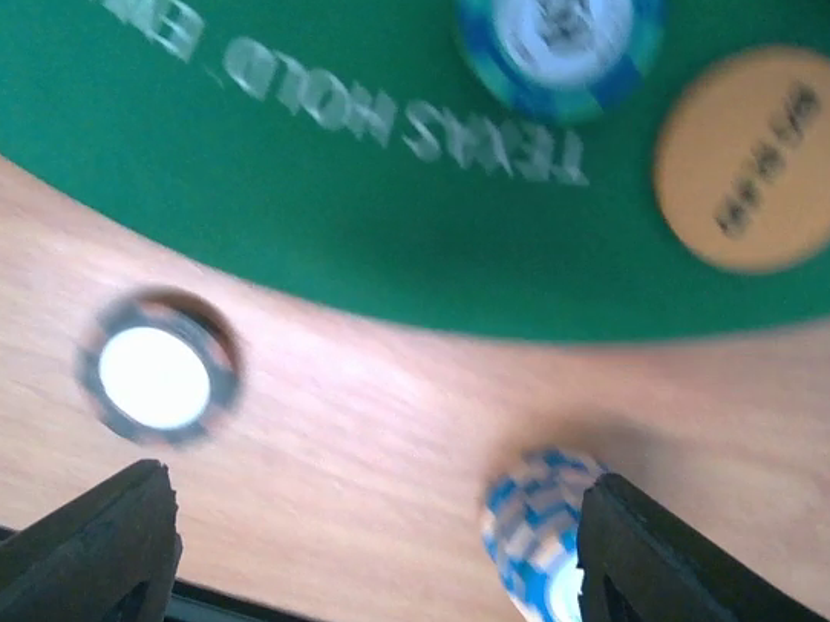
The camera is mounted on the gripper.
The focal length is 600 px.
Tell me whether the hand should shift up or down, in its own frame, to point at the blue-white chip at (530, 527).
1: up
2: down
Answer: 2
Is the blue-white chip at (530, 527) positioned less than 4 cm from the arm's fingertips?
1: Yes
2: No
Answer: 2
